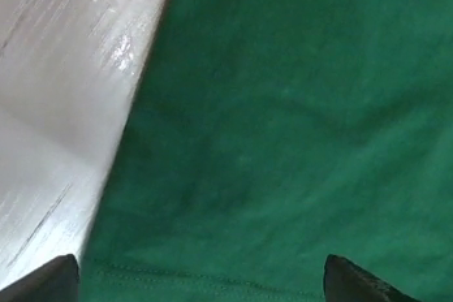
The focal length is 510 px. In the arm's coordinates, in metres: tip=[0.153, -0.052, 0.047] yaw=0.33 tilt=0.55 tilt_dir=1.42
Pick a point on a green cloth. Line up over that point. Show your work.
Green cloth: at (378, 86)
Spot straight below the gripper: (171, 208)
Offset right in the picture ≈ 0.080 m
Offset up in the picture ≈ 0.038 m
Picture right, in the arm's axes = (cos(yaw), sin(yaw)) = (cos(0.33), sin(0.33)) = (0.946, 0.324)
Picture up, in the arm's axes = (-sin(yaw), cos(yaw)) = (-0.324, 0.946)
Move = offset right * picture right + offset up * picture up = 0.080 * (0.946, 0.324) + 0.038 * (-0.324, 0.946) = (0.063, 0.062) m
New position = tip + move = (0.153, -0.052) + (0.063, 0.062) = (0.216, 0.010) m
Length of the move = sqrt(0.063^2 + 0.062^2) = 0.088 m
Already lined up (within 0.02 m)? 0.088 >= 0.02, so no
